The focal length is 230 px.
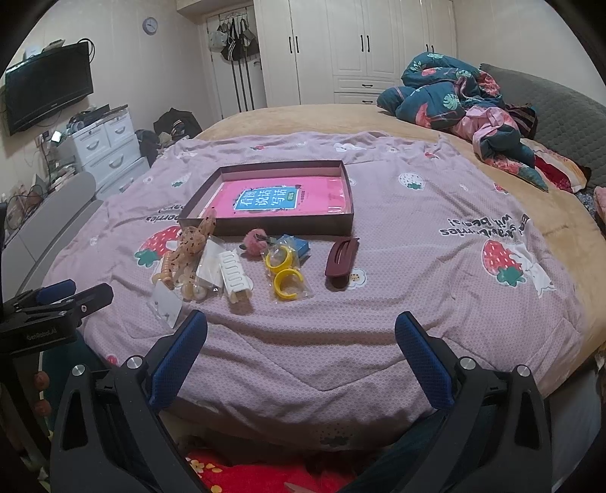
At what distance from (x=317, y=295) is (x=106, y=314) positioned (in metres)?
0.325

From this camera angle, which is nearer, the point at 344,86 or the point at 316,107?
the point at 316,107

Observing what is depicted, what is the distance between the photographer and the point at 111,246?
382 millimetres

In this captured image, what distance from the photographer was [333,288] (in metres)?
0.283

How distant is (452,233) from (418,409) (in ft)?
0.926

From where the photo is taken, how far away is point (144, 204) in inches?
19.35

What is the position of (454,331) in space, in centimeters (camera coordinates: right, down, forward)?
(17.4, 9.3, 20.9)

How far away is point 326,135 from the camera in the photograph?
2.400 ft

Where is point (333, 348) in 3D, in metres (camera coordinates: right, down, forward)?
(0.034, 0.102, 0.222)

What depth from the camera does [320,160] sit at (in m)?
0.510

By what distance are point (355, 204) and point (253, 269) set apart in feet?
0.745

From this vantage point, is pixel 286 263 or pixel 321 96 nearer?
pixel 286 263

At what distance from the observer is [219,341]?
0.782 feet

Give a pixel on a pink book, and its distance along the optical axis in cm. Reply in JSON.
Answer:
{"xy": [273, 199], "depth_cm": 45.2}

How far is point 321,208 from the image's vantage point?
42.2 centimetres

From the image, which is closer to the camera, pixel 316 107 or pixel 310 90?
pixel 316 107

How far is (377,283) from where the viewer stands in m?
0.277

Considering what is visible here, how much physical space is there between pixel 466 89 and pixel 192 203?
134.5 cm
